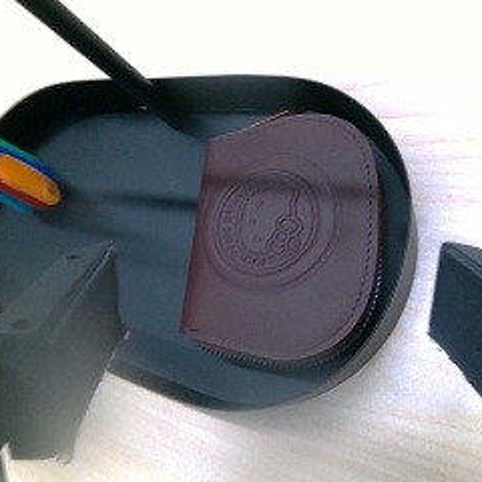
Input: Please work out how wide the dark brown leather pouch is.
[A] 156 mm
[B] 303 mm
[C] 80 mm
[D] 588 mm
Output: [C] 80 mm
Input: Give the depth of the dark brown leather pouch relative to the camera.
[A] 404 mm
[B] 266 mm
[C] 116 mm
[D] 175 mm
Output: [D] 175 mm
